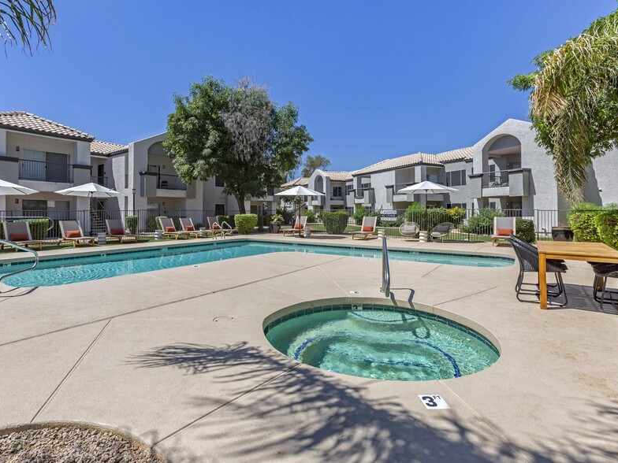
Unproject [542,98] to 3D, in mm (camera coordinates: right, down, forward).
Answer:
(5071, -2899, 7217)

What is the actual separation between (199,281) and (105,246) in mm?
9450

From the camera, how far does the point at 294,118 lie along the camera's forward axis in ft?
69.1

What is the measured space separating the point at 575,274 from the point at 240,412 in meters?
7.91

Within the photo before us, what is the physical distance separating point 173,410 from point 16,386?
141 cm

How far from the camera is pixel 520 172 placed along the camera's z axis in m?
20.4

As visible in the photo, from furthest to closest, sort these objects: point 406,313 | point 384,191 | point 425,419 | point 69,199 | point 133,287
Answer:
point 384,191 > point 69,199 > point 133,287 > point 406,313 > point 425,419

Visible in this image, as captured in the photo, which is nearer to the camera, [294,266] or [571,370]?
[571,370]

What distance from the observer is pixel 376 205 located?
3605cm

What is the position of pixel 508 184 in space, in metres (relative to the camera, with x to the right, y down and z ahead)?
(13.47, -3.20, 22.43)

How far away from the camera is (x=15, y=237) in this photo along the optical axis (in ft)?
38.8

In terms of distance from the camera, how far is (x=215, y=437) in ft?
6.25

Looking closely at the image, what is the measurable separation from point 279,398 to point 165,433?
783 mm

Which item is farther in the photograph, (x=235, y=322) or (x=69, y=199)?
(x=69, y=199)

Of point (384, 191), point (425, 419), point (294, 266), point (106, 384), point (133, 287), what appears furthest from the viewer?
point (384, 191)

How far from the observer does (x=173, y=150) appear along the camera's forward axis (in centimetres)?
2121

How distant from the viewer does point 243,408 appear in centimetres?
221

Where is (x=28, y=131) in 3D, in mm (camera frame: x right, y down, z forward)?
(-15287, -5485, 16808)

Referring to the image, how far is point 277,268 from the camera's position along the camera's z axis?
26.5ft

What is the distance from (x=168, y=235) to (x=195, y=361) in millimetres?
15729

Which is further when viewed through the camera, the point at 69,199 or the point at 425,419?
the point at 69,199

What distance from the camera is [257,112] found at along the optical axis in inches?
807

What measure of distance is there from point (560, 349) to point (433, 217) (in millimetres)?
15053
